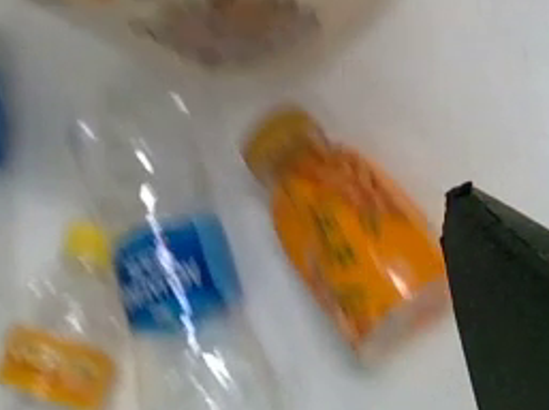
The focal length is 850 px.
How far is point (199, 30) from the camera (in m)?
0.389
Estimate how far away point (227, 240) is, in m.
0.437
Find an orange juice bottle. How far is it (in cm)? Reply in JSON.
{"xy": [357, 238], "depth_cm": 35.1}
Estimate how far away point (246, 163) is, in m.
0.415
